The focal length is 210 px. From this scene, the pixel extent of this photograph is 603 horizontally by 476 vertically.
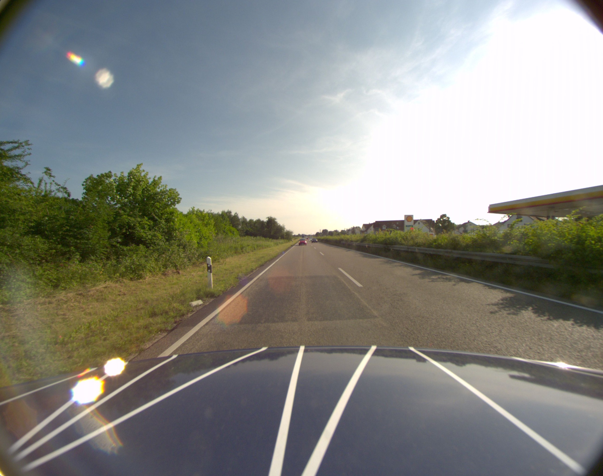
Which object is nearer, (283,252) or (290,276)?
(290,276)

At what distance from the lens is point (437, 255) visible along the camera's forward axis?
1032 centimetres

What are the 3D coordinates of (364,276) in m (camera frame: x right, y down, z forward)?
(2.53, 1.46, 8.59)

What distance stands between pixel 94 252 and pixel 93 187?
2.82m

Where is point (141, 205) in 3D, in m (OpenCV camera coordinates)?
(-10.31, -2.25, 13.54)

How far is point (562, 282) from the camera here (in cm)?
518

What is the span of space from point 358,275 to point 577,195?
24.7 meters

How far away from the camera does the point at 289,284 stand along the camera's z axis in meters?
7.72

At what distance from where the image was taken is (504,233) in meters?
10.00

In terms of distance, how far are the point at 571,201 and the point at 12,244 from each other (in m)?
35.4

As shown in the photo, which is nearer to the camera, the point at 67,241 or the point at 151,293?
the point at 151,293

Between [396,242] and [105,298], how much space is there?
15.9m

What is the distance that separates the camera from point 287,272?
10.4 metres

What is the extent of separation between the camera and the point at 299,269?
11.4 meters

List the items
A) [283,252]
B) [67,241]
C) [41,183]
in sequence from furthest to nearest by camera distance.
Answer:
[283,252]
[41,183]
[67,241]

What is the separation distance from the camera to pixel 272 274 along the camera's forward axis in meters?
9.81

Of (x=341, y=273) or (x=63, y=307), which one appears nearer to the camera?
(x=63, y=307)

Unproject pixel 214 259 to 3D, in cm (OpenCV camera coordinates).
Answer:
(-685, 152, 1649)

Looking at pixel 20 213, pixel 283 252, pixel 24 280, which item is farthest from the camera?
pixel 283 252

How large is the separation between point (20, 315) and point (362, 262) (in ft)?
43.4

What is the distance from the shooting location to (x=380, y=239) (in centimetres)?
1819

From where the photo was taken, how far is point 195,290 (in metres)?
7.27

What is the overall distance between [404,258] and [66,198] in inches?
638
